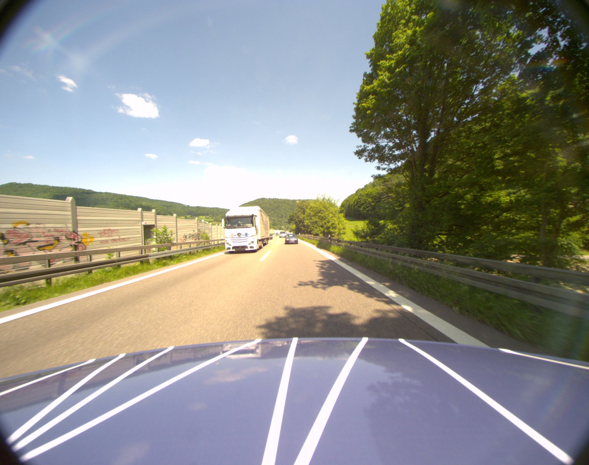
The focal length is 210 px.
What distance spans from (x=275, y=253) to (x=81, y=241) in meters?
11.0

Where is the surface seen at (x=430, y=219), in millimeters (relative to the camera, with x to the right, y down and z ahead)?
(8231, -940, 12647)

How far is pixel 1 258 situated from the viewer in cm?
659

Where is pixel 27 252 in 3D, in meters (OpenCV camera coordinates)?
(-9.36, 0.62, 7.23)

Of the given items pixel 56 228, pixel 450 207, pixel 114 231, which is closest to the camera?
pixel 56 228

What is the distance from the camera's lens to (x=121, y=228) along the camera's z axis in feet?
37.0

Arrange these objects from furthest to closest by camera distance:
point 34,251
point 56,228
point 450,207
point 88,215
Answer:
point 450,207 > point 88,215 > point 56,228 > point 34,251

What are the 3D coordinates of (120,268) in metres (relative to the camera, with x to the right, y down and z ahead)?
(-7.66, 1.49, 9.05)

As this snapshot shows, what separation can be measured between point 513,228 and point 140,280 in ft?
66.4

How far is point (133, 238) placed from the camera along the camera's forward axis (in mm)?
12072

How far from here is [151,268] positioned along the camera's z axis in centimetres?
1046

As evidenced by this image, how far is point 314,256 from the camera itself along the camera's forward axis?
12.9 meters

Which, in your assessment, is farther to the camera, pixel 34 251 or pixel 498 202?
pixel 498 202

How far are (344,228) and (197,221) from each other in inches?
1689

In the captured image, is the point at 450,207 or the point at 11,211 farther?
the point at 450,207

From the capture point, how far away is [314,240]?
24.9 metres

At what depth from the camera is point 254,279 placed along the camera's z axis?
7518 mm

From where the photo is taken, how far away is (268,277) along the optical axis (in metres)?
7.70

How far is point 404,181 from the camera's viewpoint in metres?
16.8

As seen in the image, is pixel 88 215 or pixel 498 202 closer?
pixel 88 215

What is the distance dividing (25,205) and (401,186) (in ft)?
79.8

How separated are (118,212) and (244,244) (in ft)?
25.8

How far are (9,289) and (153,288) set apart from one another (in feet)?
9.99
